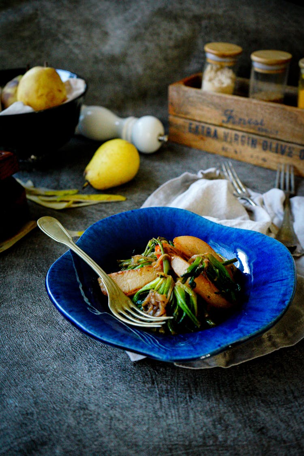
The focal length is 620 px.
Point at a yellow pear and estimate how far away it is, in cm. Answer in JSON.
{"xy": [112, 164], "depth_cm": 90.1}
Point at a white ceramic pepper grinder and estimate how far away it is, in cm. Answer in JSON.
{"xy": [121, 128], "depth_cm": 107.1}
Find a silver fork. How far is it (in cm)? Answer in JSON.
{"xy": [110, 285], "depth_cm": 60.2}
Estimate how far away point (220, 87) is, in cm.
101.3
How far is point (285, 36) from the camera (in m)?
1.109
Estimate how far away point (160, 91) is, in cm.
132.5
